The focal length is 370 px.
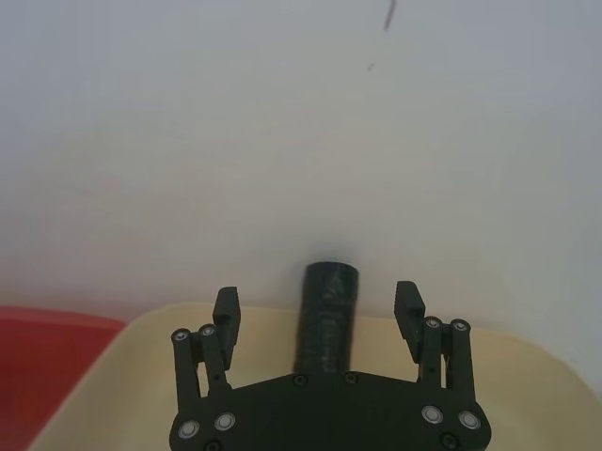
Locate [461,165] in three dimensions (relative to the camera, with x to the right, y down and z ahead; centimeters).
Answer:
(10.6, -4.0, 24.6)

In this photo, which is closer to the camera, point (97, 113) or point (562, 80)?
point (562, 80)

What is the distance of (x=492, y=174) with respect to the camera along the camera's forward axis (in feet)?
0.807

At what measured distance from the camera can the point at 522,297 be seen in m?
0.290

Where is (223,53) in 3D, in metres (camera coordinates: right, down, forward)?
(-0.049, -0.107, 0.229)

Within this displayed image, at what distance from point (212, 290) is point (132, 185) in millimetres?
111

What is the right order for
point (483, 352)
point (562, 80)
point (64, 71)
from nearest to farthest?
point (562, 80) < point (64, 71) < point (483, 352)

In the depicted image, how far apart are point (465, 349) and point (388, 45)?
171mm

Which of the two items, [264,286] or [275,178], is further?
[264,286]

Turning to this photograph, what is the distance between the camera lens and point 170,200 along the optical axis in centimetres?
28.8

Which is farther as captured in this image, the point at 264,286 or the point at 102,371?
the point at 264,286

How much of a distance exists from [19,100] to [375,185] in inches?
10.30

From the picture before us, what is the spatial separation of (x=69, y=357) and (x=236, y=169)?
0.215 meters

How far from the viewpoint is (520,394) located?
29.6cm

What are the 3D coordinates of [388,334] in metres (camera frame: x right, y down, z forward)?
(0.071, 0.092, 0.308)

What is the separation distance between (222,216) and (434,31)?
0.191 m

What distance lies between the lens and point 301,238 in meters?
0.291

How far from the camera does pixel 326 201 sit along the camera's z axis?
0.272 m

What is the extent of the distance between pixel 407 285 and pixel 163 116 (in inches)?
7.77

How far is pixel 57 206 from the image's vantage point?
0.302 metres

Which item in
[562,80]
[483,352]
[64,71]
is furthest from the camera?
[483,352]

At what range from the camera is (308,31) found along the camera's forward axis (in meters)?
0.217

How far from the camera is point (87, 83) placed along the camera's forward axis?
250mm
